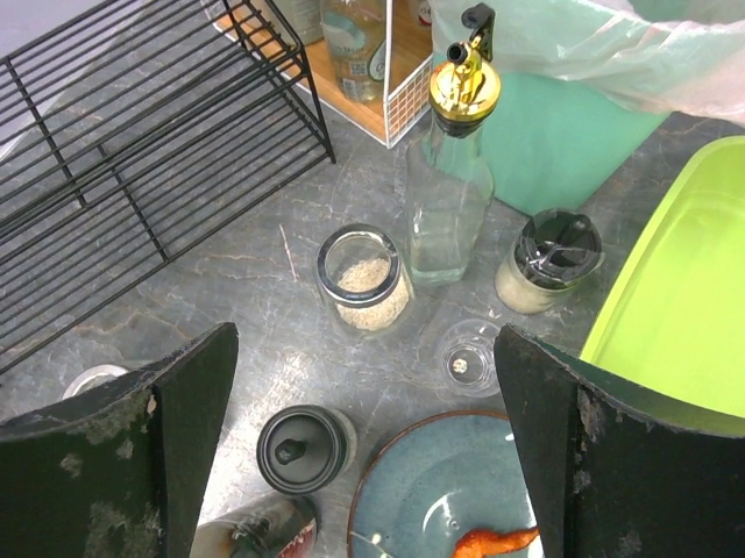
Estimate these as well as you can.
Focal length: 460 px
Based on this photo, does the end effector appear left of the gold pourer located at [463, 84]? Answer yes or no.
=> yes
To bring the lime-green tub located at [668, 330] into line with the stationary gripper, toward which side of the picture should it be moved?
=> left
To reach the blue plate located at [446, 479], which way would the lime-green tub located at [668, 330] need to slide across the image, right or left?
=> left
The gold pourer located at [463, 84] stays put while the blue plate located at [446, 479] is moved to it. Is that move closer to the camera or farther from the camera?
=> closer
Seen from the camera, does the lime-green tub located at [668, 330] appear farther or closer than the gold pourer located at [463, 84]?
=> farther
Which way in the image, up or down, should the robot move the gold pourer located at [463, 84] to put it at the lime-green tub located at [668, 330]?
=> down
